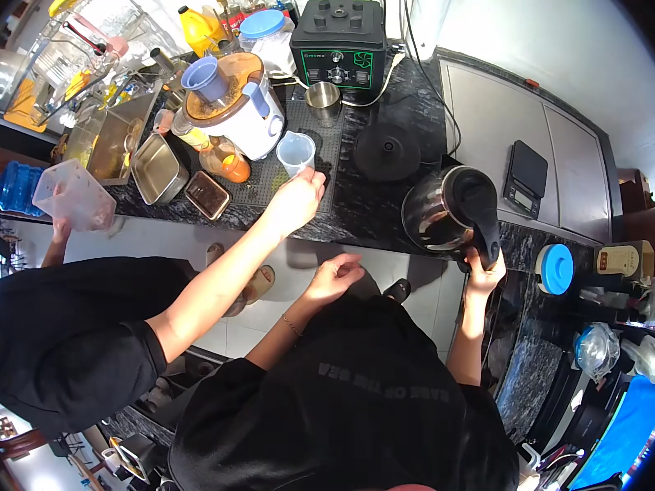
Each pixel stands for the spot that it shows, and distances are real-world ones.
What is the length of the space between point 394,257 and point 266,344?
1.095 metres

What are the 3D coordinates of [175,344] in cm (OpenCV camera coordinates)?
(-21.6, 14.2, 29.1)

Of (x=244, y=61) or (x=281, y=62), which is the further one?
(x=281, y=62)

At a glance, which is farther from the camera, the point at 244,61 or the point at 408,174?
the point at 408,174

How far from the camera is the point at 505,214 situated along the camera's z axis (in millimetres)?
519

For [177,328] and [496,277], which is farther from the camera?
[496,277]

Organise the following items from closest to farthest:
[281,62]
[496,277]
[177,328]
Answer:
[177,328], [496,277], [281,62]

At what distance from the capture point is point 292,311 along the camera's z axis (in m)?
0.386

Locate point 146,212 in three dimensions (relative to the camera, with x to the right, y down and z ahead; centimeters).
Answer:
(-55.4, -10.6, 62.2)

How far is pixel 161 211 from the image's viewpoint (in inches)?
24.00

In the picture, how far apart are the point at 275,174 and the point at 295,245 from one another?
0.901m

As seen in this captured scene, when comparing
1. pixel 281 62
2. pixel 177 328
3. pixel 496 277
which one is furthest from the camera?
pixel 281 62

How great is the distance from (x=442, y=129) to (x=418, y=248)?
32.0 centimetres

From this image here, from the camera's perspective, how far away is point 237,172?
1.780 feet

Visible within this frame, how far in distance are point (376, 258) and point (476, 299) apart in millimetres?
994

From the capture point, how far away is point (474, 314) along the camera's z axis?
14.60 inches

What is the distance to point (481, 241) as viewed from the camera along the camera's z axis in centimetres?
33.1

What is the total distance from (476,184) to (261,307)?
1343 mm

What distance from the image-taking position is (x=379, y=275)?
54.36 inches

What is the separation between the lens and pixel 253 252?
0.368 meters

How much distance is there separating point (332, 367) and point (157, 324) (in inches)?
10.02

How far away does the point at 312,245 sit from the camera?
145.5 centimetres

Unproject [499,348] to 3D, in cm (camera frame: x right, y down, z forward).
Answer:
(74.3, 43.3, 82.4)
